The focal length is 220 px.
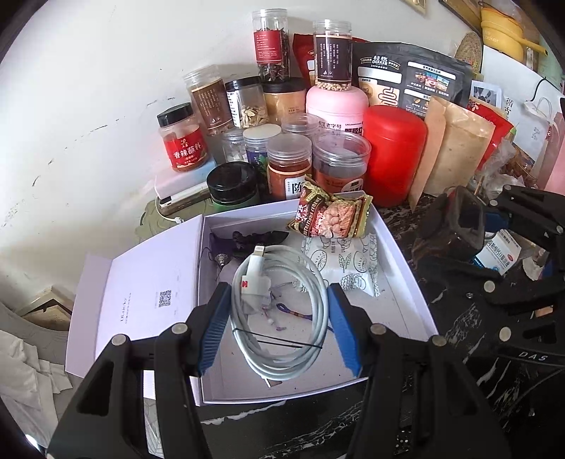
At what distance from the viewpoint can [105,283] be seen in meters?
0.277

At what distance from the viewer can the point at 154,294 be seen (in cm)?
21.6

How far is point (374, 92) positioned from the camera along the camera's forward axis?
0.311m

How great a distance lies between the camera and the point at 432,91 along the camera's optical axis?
0.792 feet

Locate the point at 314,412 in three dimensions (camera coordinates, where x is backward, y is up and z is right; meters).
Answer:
(-0.161, -0.191, 0.036)

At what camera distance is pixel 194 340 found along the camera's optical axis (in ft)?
0.229

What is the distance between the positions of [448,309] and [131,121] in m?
0.577

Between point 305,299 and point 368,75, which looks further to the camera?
point 368,75

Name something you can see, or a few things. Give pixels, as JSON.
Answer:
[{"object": "smooth white plastic-sheathed cable", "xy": [283, 310]}]

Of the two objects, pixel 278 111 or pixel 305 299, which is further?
pixel 278 111

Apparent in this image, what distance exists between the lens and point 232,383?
0.608 feet

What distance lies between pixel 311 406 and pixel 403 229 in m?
0.286

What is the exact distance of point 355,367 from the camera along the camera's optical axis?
2.63 inches

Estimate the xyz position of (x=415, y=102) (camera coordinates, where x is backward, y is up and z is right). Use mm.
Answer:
(-270, 213, 232)

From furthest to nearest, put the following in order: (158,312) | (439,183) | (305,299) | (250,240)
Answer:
(439,183), (250,240), (305,299), (158,312)

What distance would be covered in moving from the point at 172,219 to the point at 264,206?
0.600 feet

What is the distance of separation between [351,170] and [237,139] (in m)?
0.188

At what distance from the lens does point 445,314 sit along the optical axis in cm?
21.0
